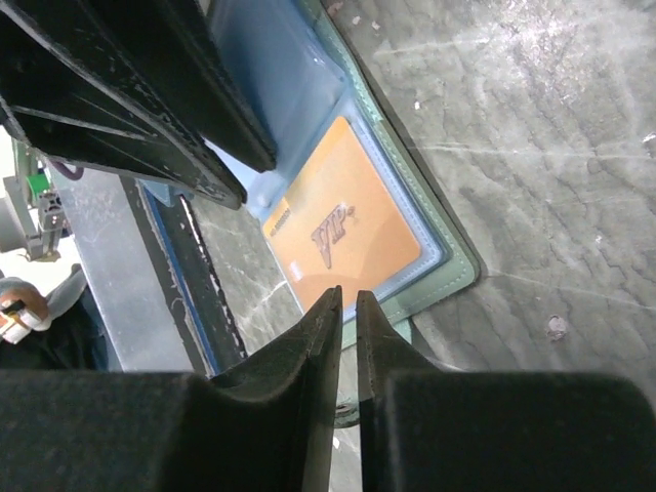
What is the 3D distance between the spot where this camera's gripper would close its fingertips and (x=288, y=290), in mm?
86

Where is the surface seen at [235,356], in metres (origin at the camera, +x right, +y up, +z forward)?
(-0.065, -0.078, 0.322)

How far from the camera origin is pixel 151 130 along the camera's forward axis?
161 millimetres

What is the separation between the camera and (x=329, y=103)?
0.153 metres

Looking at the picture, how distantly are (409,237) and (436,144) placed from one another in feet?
0.100

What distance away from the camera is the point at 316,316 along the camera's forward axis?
4.53 inches

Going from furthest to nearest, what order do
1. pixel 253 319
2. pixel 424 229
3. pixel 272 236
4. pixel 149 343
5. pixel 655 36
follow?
pixel 149 343 → pixel 253 319 → pixel 272 236 → pixel 424 229 → pixel 655 36

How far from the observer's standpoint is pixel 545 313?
11.9 centimetres

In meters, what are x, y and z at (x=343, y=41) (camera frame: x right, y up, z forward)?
(0.005, 0.068, 0.148)

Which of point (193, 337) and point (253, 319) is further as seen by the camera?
point (193, 337)

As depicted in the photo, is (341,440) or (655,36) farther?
(341,440)

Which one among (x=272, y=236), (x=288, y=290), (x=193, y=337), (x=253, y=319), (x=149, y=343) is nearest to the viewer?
(x=272, y=236)

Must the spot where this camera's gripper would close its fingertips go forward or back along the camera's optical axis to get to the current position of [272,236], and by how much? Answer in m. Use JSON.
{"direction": "forward", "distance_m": 0.059}

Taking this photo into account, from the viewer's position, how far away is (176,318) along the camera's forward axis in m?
0.392

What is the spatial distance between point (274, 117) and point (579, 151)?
0.382 feet

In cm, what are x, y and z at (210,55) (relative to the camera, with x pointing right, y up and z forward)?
(-4.2, 6.9, 16.3)

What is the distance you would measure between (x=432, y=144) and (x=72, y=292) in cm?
109.5

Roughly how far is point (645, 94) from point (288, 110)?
0.118 m

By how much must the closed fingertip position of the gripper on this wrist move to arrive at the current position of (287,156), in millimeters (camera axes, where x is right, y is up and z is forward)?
(-23, 54, 31)

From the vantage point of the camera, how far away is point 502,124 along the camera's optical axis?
11.3cm

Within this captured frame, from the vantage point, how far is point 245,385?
0.072 metres

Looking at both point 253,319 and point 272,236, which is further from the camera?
point 253,319

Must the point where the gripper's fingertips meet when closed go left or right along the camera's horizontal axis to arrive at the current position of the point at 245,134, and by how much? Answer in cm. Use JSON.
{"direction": "left", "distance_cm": 3.9}

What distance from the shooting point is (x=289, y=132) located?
6.88 inches

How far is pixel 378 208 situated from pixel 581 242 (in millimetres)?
64

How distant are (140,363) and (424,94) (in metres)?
0.581

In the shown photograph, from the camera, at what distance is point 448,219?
13.5 centimetres
